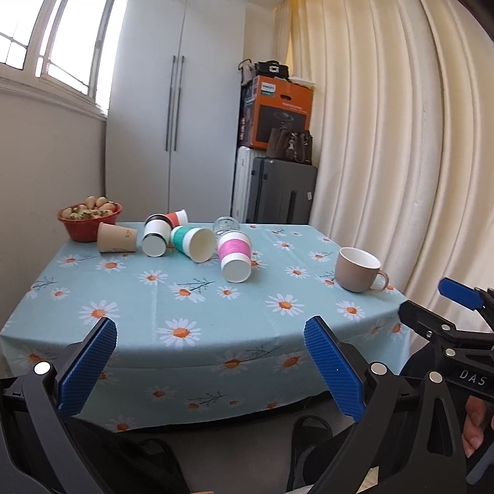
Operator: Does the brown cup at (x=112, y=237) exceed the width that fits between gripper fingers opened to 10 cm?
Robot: no
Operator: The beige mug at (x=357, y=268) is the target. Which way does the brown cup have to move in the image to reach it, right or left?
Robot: right
